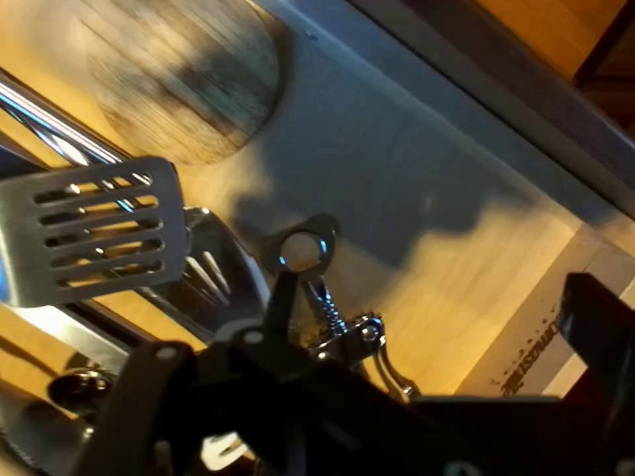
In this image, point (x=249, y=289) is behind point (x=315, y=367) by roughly 171 millimeters.
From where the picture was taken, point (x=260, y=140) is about 271 millimeters away.
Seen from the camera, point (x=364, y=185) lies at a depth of 293 millimeters.
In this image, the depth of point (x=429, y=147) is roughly 291 millimeters.
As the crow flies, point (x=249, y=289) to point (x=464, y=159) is 153 millimeters.
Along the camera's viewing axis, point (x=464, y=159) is 299 millimeters out.
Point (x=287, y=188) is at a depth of 284 millimeters.
